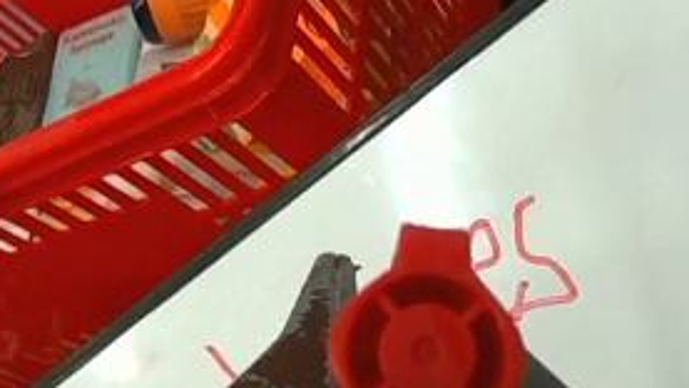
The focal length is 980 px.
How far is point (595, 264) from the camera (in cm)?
25.5
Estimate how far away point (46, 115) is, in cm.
63.2
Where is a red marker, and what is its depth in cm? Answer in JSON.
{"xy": [429, 356], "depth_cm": 8.1}
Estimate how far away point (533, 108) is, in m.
0.282
